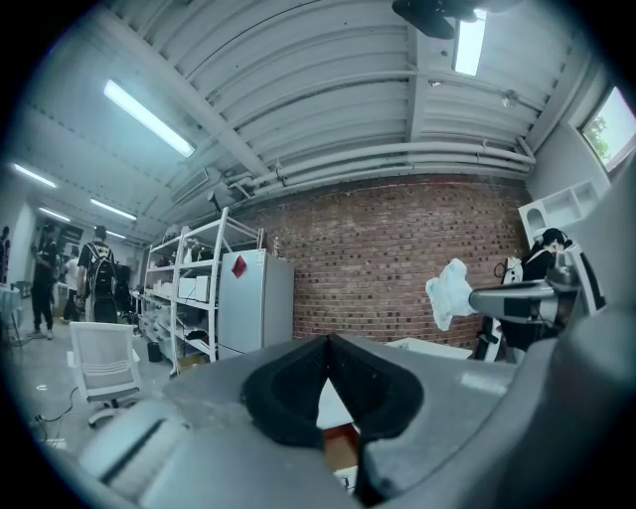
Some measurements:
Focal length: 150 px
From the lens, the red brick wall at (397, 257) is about 1.32 m away.
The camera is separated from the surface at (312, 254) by 1.59 m.
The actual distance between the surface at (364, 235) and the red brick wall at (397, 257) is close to 0.40 m.
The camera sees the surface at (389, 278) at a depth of 1.31 m.
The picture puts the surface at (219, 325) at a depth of 1.07 m.
